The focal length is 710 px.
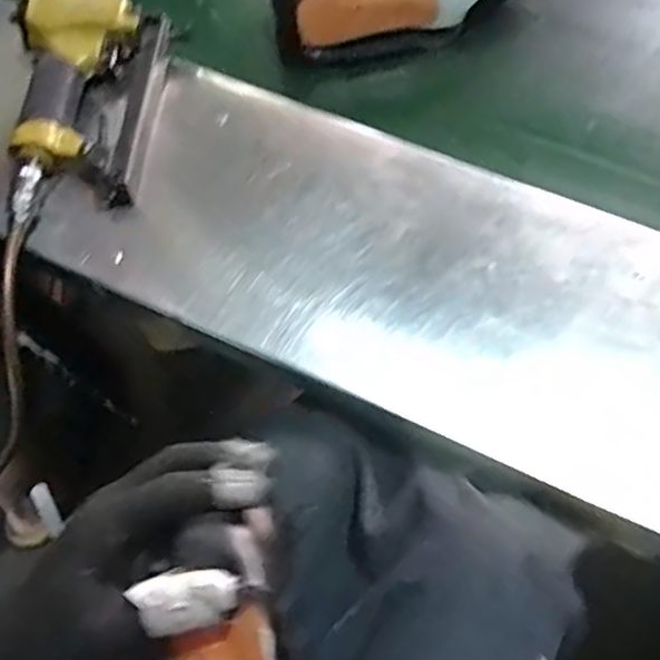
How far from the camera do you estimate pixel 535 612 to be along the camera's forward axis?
418mm

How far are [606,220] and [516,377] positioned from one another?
0.517 ft

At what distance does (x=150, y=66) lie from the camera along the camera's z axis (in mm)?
629

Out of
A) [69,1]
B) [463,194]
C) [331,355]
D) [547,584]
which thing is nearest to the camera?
[547,584]

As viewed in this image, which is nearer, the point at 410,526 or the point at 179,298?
the point at 410,526

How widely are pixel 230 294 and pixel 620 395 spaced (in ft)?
0.956

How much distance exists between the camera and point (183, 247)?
568mm

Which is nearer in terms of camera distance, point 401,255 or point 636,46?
point 401,255

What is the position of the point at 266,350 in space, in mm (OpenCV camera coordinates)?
(-46, 15, 518)

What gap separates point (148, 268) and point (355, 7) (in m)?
0.311

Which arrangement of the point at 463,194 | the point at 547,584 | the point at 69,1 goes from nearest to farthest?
the point at 547,584 → the point at 463,194 → the point at 69,1

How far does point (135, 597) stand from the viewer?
1.063 feet

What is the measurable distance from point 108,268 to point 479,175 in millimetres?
306

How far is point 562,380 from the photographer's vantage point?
1.596ft

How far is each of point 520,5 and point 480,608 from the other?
1.833 feet

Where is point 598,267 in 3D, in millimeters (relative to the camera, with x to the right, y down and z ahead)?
(203, -47, 529)

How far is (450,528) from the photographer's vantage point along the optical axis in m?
0.424

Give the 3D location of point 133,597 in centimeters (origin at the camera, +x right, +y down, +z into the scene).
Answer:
(-9.0, 12.3, 32.4)

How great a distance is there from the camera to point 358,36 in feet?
2.218

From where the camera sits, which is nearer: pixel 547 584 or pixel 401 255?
pixel 547 584

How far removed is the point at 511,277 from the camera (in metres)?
0.531

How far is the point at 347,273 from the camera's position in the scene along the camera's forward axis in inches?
21.48

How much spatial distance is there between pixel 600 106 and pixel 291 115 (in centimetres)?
27.9
